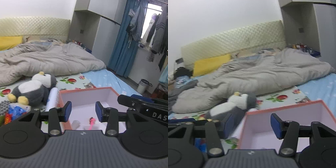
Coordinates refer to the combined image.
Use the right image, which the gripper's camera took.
Looking through the camera, the spot at pixel (301, 7) is about 170 cm away.
The open pink box at (283, 108) is at a depth of 45 cm.
The range from the camera to the spot at pixel (282, 26) is 190 cm.
The estimated depth of the spot at pixel (301, 106) from the camera is 43 cm.
From the spot at pixel (301, 106) to the open pink box at (283, 108) it is 7 cm.
Of the spot at pixel (256, 58) and the spot at pixel (296, 19), the camera is farther from the spot at pixel (296, 19).
